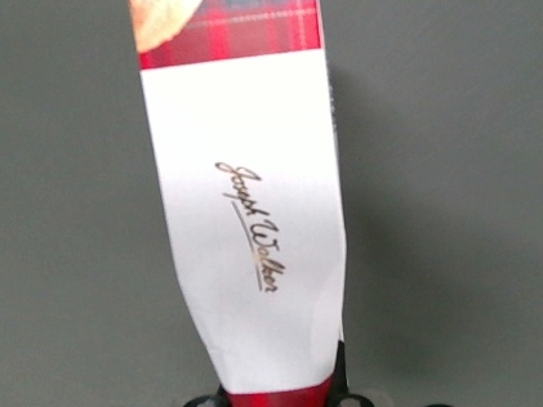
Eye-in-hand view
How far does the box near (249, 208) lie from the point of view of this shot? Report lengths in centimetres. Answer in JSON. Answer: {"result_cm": 10.8}
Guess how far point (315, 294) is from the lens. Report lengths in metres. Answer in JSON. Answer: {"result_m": 0.112}
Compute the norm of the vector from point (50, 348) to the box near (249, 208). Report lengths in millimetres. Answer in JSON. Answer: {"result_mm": 231}
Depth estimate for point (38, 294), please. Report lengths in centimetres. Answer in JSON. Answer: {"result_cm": 28.3}
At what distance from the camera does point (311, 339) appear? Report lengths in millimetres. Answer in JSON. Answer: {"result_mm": 115}
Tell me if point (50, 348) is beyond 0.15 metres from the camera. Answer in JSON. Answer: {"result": true}
